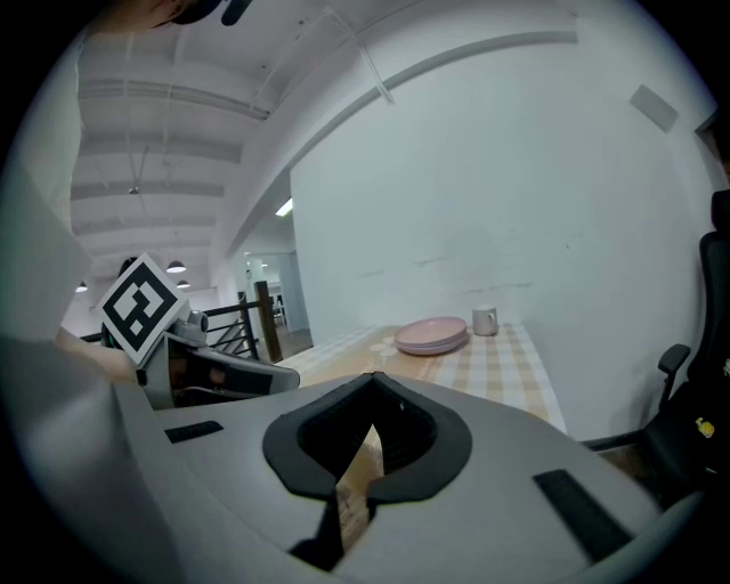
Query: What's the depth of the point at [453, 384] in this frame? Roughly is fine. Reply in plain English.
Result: Along the camera's viewing axis, the point at [453, 384] is 0.32 meters out.
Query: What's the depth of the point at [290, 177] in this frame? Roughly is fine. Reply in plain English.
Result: Along the camera's viewing axis, the point at [290, 177] is 1.31 meters out.
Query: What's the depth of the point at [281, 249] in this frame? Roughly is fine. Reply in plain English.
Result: Along the camera's viewing axis, the point at [281, 249] is 4.44 meters out.
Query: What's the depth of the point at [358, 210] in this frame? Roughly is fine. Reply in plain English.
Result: Along the camera's viewing axis, the point at [358, 210] is 0.91 meters out.
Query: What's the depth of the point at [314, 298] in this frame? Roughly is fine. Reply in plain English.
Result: Along the camera's viewing axis, the point at [314, 298] is 1.25 meters out.
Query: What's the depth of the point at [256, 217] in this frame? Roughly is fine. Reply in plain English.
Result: Along the camera's viewing axis, the point at [256, 217] is 2.00 meters out.
